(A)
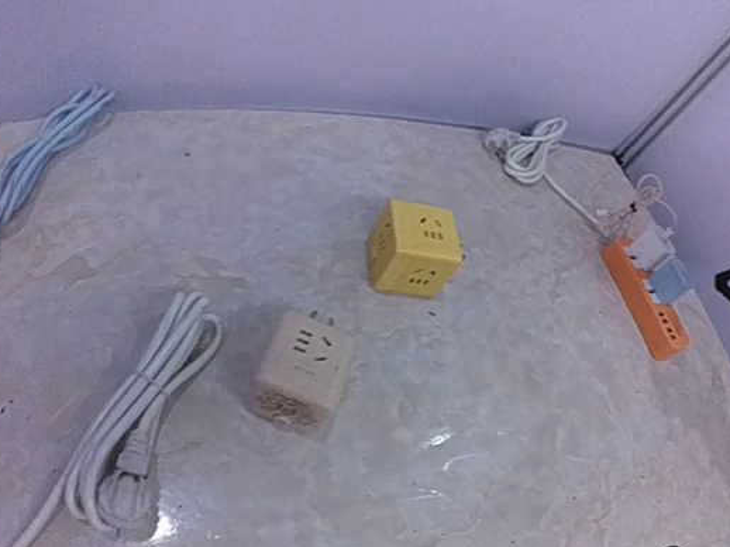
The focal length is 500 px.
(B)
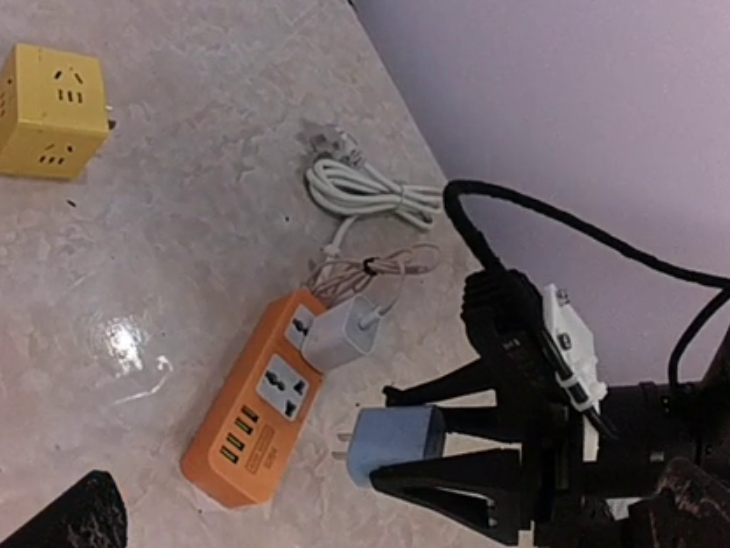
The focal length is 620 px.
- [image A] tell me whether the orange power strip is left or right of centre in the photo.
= right
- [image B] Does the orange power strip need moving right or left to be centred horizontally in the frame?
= right
